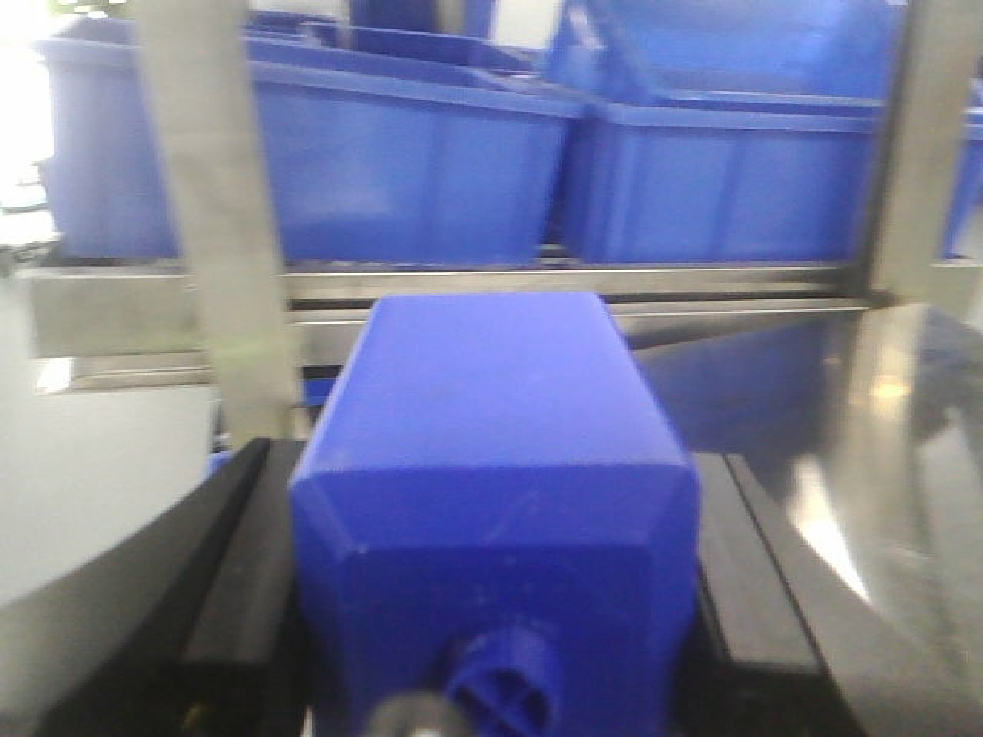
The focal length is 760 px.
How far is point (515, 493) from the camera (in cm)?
7.6
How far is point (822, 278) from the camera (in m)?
0.780
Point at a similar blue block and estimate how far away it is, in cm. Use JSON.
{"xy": [496, 492], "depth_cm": 7.6}
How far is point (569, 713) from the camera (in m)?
0.084
